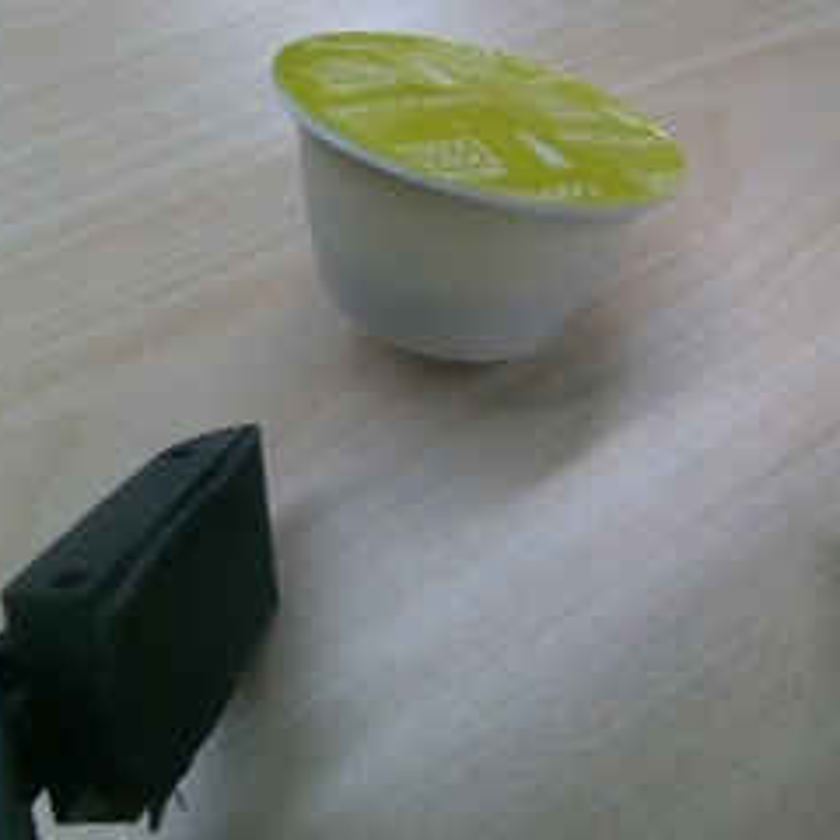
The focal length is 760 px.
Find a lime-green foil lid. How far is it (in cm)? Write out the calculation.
Location: (453, 113)
Endpoints: (275, 73), (682, 175)
Size in pixels = sqrt((682 - 275)**2 + (175 - 73)**2) = 420 px
Real size ~ 5.1 cm
Distance from the camera = focal length * real size / size in pixels = 760 * 5.1 / 420 = 9.2 cm
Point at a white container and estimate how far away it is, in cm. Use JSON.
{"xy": [463, 222], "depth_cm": 8.5}
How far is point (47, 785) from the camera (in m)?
0.061
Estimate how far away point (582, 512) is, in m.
0.108
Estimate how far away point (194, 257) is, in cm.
13.0
